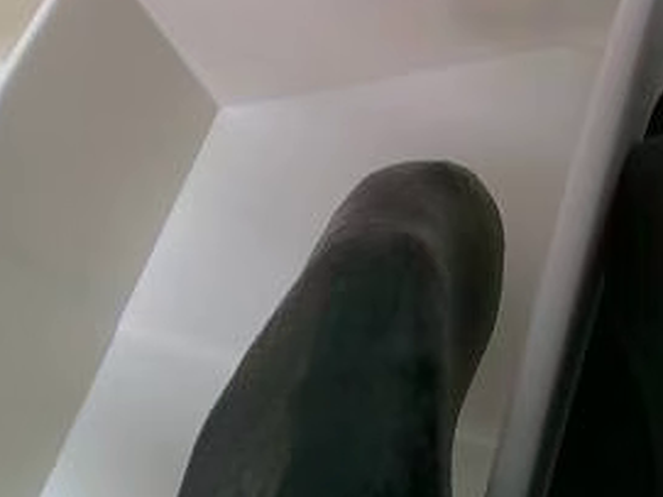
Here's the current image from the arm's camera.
Quick one: the spot at pixel <642, 246> nearer the lens than the spot at pixel <348, 126>?
Yes
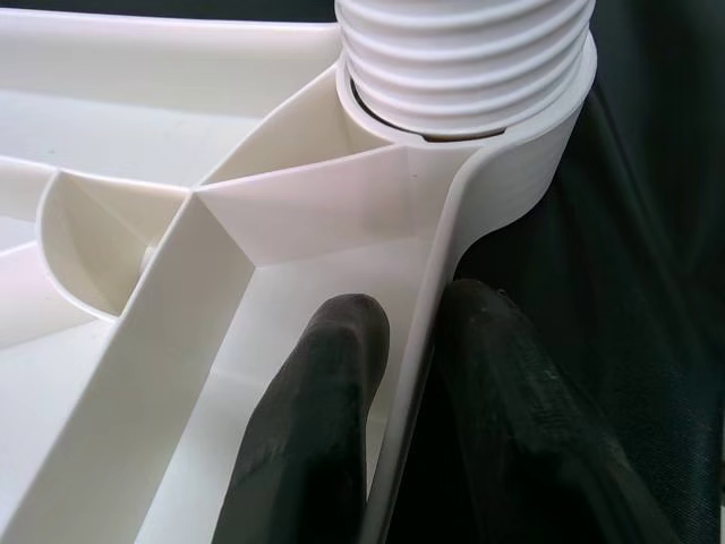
Quick one: the spot at pixel <341, 381> nearer the lens than the spot at pixel <602, 285>?
Yes
